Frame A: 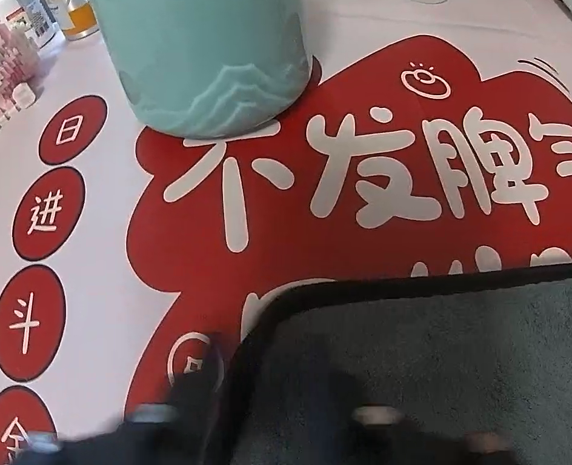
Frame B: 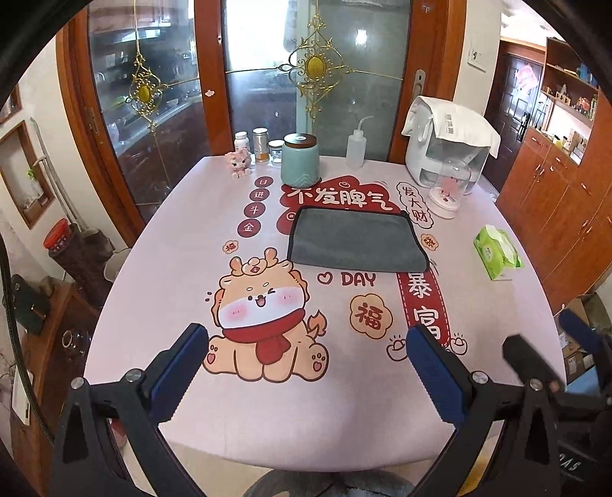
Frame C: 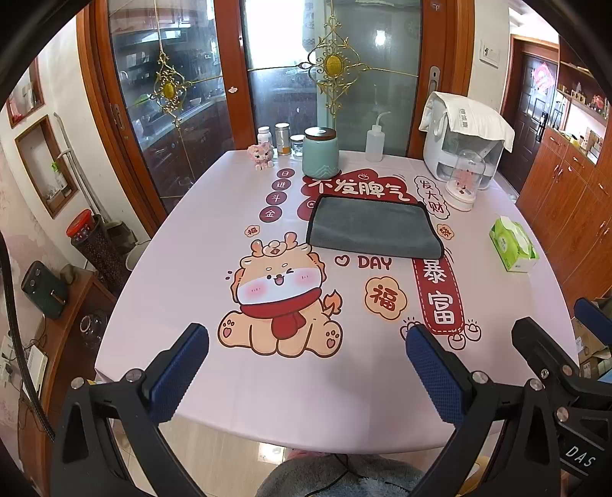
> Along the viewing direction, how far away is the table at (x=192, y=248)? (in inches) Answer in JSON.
{"value_in": 20.0}
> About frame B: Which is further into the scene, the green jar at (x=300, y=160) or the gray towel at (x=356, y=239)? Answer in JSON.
{"value": "green jar"}
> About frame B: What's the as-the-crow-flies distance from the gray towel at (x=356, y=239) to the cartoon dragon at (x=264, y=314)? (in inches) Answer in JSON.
{"value_in": 9.9}
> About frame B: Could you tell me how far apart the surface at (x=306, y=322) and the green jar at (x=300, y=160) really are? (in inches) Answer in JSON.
{"value_in": 16.2}
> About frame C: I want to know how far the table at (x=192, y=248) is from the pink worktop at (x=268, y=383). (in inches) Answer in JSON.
{"value_in": 13.9}
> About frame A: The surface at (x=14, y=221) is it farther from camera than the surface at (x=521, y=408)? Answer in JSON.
{"value": true}
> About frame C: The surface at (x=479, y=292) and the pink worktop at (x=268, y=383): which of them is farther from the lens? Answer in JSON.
{"value": "surface at (x=479, y=292)"}
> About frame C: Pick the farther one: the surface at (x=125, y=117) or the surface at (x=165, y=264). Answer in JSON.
{"value": "surface at (x=125, y=117)"}
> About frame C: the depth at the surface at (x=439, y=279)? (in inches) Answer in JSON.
{"value_in": 16.7}
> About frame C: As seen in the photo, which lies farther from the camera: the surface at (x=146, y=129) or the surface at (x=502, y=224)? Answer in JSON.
{"value": "surface at (x=146, y=129)"}
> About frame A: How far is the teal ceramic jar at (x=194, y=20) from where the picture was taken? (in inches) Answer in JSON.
{"value_in": 5.3}
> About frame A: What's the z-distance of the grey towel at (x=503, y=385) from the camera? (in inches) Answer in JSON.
{"value_in": 4.9}
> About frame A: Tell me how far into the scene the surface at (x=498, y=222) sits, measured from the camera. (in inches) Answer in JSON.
{"value_in": 6.7}
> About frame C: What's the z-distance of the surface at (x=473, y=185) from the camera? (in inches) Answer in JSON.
{"value_in": 20.4}
